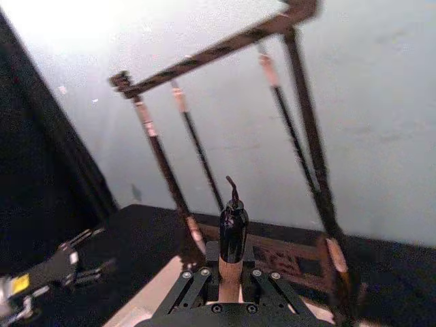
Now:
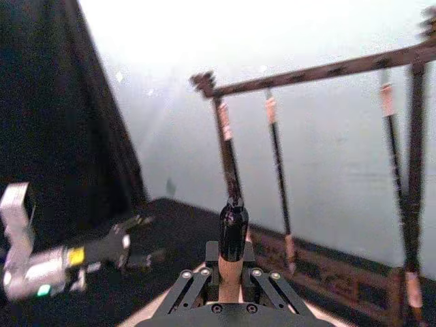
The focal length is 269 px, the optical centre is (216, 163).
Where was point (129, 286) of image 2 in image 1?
[94, 301]
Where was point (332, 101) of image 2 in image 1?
[257, 81]
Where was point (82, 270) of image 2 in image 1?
[27, 298]
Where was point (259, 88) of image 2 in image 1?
[167, 79]
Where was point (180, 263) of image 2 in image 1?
[145, 268]
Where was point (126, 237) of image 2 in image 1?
[74, 253]
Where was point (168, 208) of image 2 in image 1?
[135, 214]
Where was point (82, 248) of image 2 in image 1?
[27, 274]
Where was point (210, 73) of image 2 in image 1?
[123, 73]
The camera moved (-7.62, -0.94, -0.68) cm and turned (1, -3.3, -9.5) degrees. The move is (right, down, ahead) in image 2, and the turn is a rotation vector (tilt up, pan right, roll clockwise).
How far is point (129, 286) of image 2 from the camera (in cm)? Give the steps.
Match in image 1: (94, 301)
Lens distortion: small
Corrected for the turn = (94, 301) rotated by (-1, 3.3, 9.5) degrees = (90, 283)
Disparity in x = 90 − 129 = -39 px
Pixels from centre = 90 − 216 = -126 px
Depth = (focal length × move right − pixels from centre × move ahead) ÷ disparity = (269 × (-7.62) − (-126) × (-0.68)) ÷ (-39) = (-2049.78 − 85.68) ÷ (-39) = -2135.46 ÷ (-39) = 54.8 cm
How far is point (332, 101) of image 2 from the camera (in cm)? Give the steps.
Match in image 1: (257, 81)
Lens distortion: small
Corrected for the turn = (257, 81) rotated by (-1, 3.3, 9.5) degrees = (285, 94)
Disparity in x = 285 − 332 = -47 px
Pixels from centre = 285 − 216 = 69 px
Depth = (focal length × move right − pixels from centre × move ahead) ÷ disparity = (269 × (-7.62) − 69 × (-0.68)) ÷ (-47) = (-2049.78 − (-46.92)) ÷ (-47) = -2002.86 ÷ (-47) = 42.6 cm
